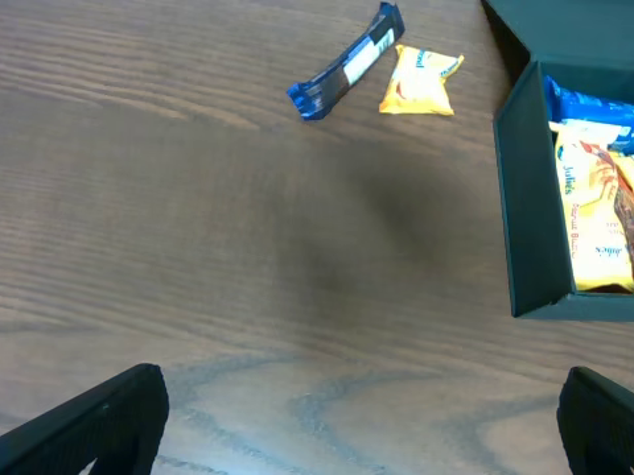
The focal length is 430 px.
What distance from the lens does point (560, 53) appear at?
29.8 centimetres

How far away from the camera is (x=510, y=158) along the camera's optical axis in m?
0.34

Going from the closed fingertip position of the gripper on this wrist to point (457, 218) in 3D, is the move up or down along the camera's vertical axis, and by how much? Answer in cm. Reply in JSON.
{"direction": "up", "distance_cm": 5.0}

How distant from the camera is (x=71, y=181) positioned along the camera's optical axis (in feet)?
1.18

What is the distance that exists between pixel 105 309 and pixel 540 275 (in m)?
0.31

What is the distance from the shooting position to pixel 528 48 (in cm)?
30.5

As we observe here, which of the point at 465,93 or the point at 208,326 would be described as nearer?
the point at 208,326

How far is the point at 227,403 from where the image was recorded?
0.30 meters

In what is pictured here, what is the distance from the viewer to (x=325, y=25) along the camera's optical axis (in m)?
0.41

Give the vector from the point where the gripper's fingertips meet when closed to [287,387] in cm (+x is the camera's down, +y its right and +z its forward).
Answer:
(7.1, -2.9, 20.7)

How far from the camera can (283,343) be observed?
31.2 cm

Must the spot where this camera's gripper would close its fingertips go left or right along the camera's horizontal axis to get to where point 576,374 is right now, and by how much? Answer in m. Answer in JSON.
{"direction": "right", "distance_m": 0.046}

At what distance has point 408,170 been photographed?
0.36m

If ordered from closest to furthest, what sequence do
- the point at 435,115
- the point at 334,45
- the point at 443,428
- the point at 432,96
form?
the point at 443,428
the point at 432,96
the point at 435,115
the point at 334,45

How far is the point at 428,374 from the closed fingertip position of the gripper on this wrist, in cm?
23.0

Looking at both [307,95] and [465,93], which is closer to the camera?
[307,95]

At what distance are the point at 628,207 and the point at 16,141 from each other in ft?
1.60

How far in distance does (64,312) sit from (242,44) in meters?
0.27

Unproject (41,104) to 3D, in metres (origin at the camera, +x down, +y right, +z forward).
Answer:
(-0.112, -0.231, 0.384)

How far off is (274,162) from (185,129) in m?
0.08

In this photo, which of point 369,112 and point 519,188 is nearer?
point 519,188

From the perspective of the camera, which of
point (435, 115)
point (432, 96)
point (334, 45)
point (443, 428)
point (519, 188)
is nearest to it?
point (443, 428)

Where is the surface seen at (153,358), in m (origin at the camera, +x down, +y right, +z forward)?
(0.084, -0.113, 0.311)

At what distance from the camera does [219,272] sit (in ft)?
1.09

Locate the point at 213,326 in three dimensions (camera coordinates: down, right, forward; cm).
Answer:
(6.4, -7.4, 31.7)

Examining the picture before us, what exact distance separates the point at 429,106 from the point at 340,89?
79mm
